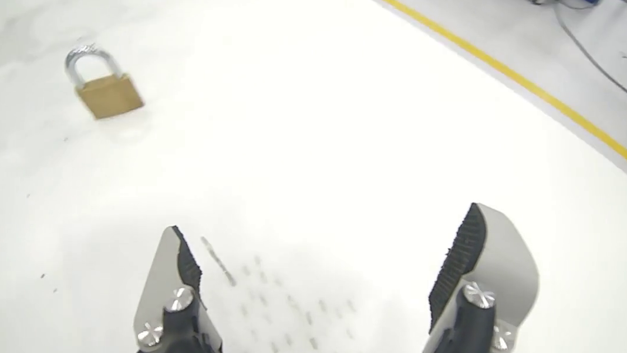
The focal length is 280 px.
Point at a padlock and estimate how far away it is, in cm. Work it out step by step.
Location: (108, 94)
Opposite edges: (76, 95), (122, 70)
Apparent size = √((122 − 76)² + (95 − 70)²) = 52 px
True size ≈ 4.4 cm
Distance = focal length × true size / apparent size = 280 × 4.4 / 52 = 23.7 cm
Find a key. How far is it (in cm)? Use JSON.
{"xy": [218, 261], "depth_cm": 19.1}
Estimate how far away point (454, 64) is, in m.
0.332
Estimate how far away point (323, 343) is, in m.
0.170
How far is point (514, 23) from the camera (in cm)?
187.8
